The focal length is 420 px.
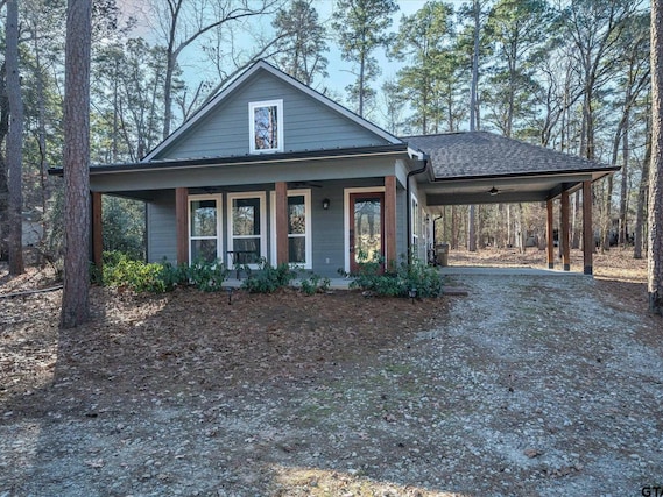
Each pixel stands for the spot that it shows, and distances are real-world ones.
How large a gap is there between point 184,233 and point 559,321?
7.60 m

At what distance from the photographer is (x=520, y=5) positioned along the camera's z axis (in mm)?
19759

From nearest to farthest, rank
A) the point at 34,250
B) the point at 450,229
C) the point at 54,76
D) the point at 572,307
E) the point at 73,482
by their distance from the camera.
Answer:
the point at 73,482 → the point at 572,307 → the point at 34,250 → the point at 54,76 → the point at 450,229

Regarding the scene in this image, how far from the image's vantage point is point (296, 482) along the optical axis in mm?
2721

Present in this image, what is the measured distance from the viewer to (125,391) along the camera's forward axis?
4328 mm

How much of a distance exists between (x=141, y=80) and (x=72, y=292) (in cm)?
2144

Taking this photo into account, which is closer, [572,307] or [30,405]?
[30,405]

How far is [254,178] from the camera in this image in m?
8.99

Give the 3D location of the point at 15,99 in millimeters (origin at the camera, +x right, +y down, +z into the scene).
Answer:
(-9757, -4608, 12745)

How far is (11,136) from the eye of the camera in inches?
497

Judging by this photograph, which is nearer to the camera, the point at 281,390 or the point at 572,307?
the point at 281,390

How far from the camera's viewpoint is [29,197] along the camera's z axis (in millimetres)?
18998

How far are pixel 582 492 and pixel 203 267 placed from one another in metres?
7.39

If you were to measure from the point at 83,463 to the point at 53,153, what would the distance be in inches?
1007

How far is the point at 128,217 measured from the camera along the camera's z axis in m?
15.4

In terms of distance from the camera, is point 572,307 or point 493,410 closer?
point 493,410

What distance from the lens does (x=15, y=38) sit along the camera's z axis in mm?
12714

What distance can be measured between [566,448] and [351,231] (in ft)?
25.8

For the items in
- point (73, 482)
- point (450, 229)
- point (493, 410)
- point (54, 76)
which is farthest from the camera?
point (450, 229)

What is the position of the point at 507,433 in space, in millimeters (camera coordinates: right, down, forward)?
(1432, 1509, 3433)

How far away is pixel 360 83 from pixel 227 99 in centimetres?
1397

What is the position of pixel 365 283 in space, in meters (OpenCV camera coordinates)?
(0.66, 0.69, 8.22)

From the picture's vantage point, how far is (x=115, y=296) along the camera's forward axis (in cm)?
871
